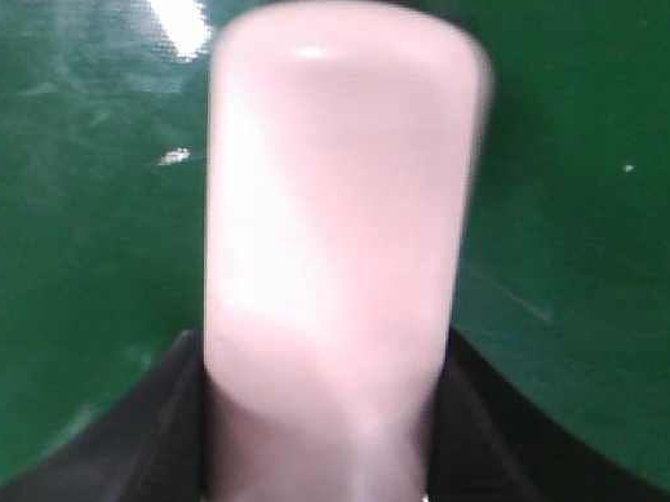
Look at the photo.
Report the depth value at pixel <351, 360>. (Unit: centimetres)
The depth is 10.4 cm.
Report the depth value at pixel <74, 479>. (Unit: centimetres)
The depth is 7.1 cm.
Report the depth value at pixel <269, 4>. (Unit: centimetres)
The depth is 13.5 cm.
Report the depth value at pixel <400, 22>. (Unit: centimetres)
The depth is 9.6 cm.
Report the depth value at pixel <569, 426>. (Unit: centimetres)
The depth is 16.9 cm.
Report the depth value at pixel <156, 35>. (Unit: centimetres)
The depth is 13.8 cm.
